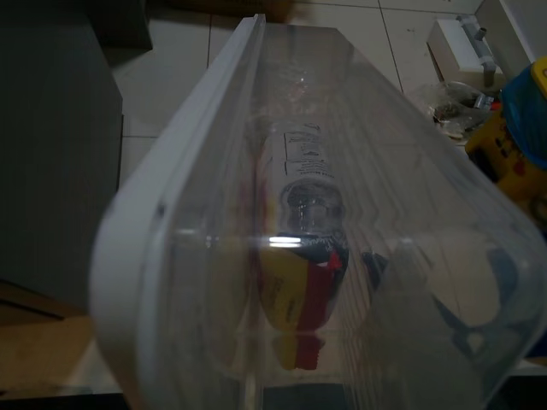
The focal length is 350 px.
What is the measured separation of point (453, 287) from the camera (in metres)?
0.11

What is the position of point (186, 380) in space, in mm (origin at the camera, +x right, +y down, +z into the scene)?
(-20, 43, 82)

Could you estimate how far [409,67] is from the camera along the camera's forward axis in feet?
3.68

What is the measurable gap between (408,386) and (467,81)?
3.689ft

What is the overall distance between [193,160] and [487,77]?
1185mm

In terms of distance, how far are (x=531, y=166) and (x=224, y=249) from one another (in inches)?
36.41

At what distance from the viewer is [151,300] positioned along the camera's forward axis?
6.7 centimetres

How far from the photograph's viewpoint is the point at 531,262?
106mm

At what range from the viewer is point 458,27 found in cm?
109.2

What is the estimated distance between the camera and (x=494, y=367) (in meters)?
0.12

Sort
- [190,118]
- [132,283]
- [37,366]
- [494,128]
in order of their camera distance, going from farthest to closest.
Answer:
[494,128] → [37,366] → [190,118] → [132,283]

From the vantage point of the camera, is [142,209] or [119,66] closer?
[142,209]

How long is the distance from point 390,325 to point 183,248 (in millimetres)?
78

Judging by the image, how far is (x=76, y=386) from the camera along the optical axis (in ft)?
2.02

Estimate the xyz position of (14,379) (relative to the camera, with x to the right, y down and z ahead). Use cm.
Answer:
(-45.1, 32.0, 61.2)

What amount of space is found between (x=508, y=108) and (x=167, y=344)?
3.138 feet

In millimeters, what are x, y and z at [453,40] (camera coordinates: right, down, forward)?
(564, -488, 1060)

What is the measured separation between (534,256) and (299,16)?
125.4 cm

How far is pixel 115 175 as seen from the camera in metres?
0.83

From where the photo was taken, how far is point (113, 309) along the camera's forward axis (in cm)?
6.5

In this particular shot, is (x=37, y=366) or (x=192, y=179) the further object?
(x=37, y=366)

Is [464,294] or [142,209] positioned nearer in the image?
[142,209]

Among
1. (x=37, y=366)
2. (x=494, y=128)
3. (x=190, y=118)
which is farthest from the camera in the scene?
(x=494, y=128)
